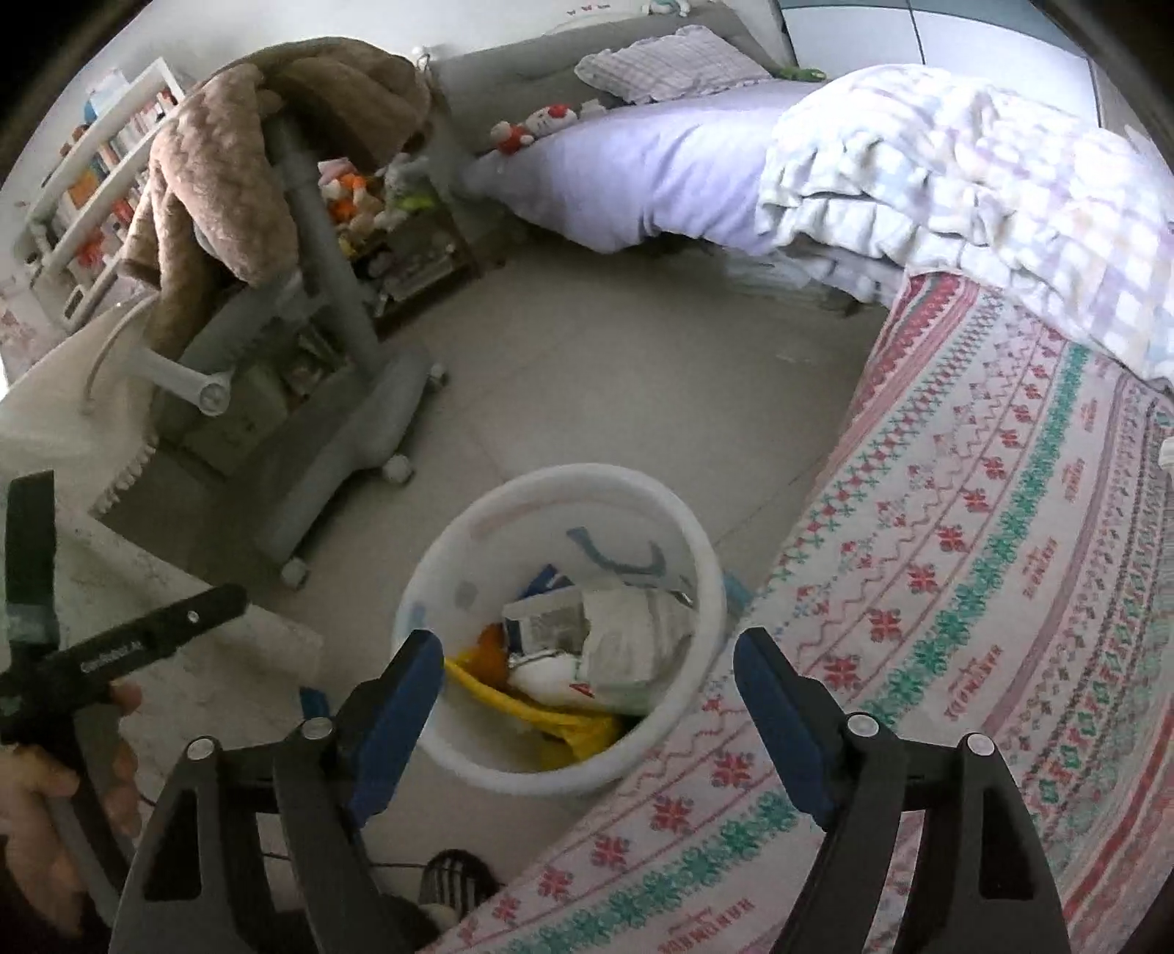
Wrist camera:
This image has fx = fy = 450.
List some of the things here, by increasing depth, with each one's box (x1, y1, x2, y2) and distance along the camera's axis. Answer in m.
1. yellow plastic bag: [445, 657, 624, 771]; 0.227 m
2. white plastic package: [508, 651, 677, 716]; 0.257 m
3. white plastic package: [580, 580, 696, 687]; 0.267 m
4. white plastic package: [503, 586, 588, 656]; 0.294 m
5. white plastic bin: [393, 464, 726, 795]; 0.300 m
6. gray wheeled desk stand: [181, 111, 442, 586]; 0.838 m
7. stuffed toy: [489, 121, 535, 156]; 0.861 m
8. stuffed toy: [376, 153, 428, 205]; 1.003 m

